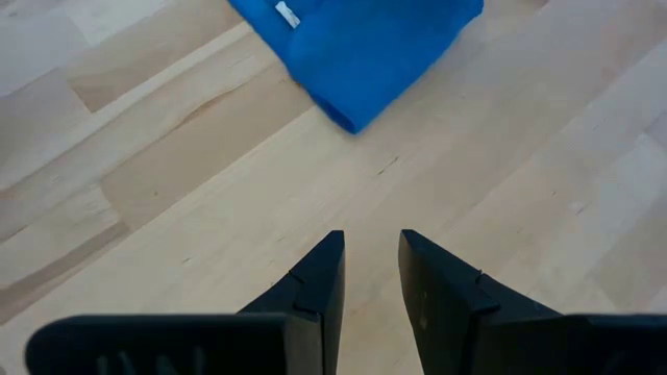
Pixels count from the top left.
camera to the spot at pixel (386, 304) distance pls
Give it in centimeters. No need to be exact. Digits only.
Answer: 24
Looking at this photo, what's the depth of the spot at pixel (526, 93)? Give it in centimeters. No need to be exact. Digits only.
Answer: 28
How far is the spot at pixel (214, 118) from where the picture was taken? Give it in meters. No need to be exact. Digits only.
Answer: 0.25
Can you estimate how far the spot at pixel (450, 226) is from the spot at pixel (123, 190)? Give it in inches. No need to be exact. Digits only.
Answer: 9
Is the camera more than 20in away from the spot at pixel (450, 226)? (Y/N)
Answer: N.
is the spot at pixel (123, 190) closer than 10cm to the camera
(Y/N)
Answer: N.
